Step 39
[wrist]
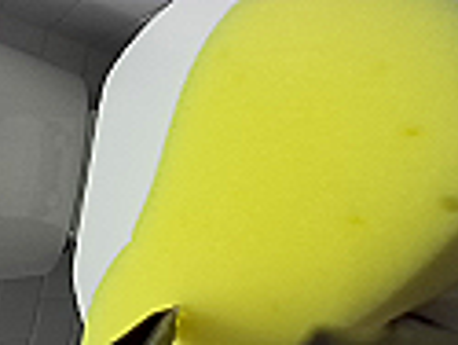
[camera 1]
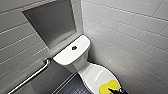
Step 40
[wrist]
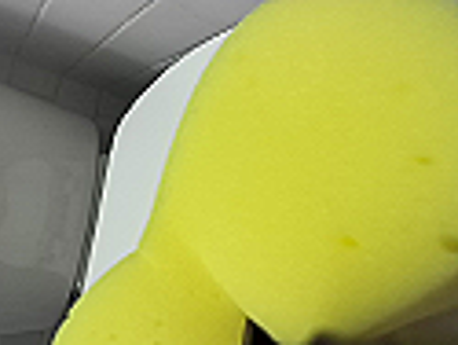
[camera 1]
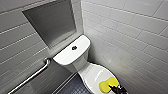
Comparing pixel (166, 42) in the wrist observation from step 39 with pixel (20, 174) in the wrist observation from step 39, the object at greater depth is pixel (20, 174) in the wrist observation from step 39.
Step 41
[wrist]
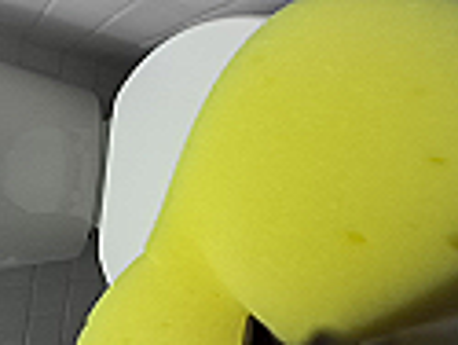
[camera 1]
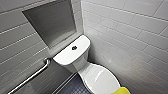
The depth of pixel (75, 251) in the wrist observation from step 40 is 17.4 inches.
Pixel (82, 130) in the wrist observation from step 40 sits 18.4 inches from the camera.
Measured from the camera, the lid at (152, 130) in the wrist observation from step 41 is 16.1 inches away.
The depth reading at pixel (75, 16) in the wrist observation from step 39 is 19.7 inches.
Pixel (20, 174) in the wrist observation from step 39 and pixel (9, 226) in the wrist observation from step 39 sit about 2.9 inches from each other.
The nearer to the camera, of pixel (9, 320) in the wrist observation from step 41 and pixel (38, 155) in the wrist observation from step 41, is pixel (38, 155) in the wrist observation from step 41.
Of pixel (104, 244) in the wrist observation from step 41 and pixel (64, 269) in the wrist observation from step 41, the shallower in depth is pixel (104, 244) in the wrist observation from step 41.
